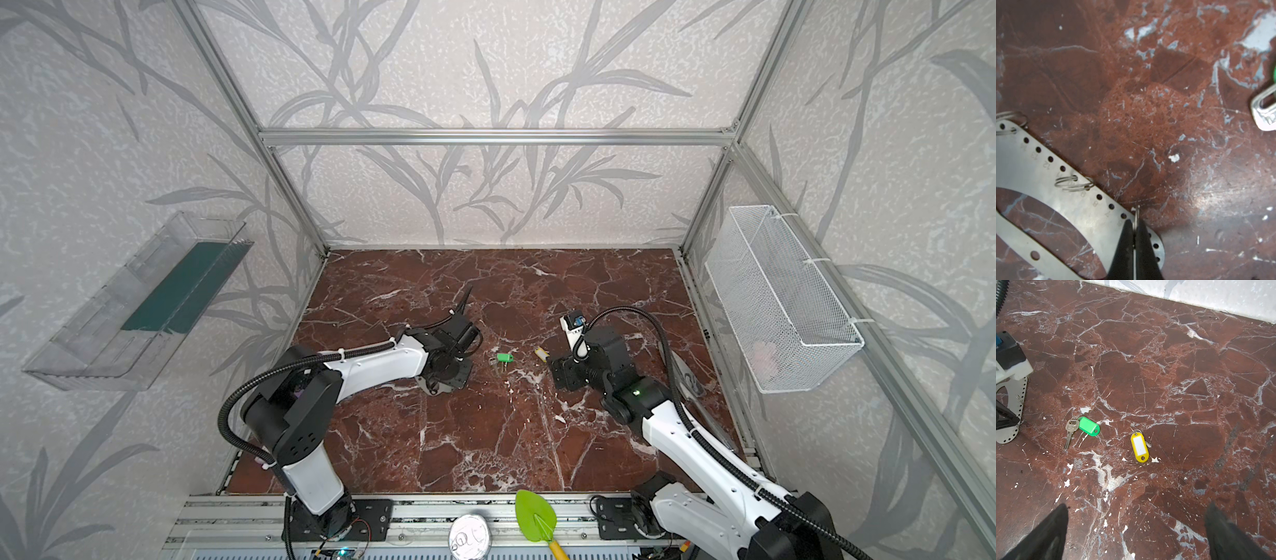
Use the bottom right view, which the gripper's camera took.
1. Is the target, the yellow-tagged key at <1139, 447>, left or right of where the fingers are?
right
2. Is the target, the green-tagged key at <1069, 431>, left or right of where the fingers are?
left
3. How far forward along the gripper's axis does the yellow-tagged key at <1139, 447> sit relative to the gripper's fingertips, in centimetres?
15.3 cm
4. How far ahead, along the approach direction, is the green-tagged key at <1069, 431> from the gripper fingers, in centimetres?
18.4 cm
